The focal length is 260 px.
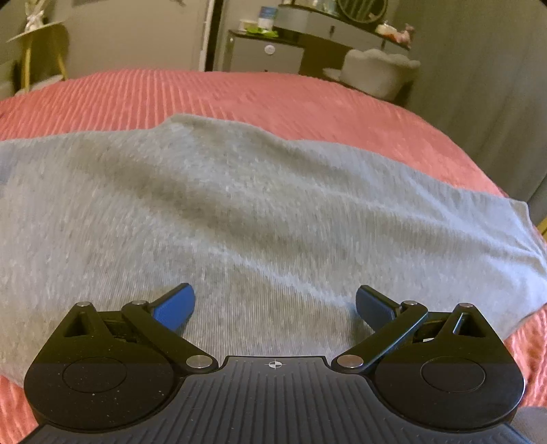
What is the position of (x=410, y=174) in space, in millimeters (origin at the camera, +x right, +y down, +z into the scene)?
(175, -71, 295)

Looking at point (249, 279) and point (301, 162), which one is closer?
point (249, 279)

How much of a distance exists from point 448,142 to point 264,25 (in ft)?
4.768

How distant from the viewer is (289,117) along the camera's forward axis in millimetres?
366

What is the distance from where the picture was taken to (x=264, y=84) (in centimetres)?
46.0

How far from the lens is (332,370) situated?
0.061 metres

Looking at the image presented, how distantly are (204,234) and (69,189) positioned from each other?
0.134 meters

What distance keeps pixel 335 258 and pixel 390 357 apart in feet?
0.437

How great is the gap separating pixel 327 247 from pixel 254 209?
0.063 metres

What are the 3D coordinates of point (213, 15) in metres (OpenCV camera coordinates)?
(-0.370, -1.280, 1.111)

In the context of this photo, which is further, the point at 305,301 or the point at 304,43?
the point at 304,43

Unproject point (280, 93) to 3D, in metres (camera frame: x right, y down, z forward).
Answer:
(0.010, -0.256, 0.439)

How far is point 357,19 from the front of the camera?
4.620ft

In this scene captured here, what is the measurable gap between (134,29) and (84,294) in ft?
6.365

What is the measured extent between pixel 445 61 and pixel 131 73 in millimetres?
1706

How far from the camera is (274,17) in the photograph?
1297 mm

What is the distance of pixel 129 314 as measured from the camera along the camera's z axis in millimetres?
83

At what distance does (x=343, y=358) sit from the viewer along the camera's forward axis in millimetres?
64

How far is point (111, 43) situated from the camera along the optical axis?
45.83 inches

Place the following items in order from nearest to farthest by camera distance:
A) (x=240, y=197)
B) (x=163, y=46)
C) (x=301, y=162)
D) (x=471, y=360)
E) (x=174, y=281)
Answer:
(x=471, y=360)
(x=174, y=281)
(x=240, y=197)
(x=301, y=162)
(x=163, y=46)

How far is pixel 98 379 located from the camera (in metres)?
0.046

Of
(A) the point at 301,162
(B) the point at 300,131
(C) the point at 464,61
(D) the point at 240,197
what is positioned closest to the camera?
(D) the point at 240,197

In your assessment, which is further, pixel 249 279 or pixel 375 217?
pixel 375 217
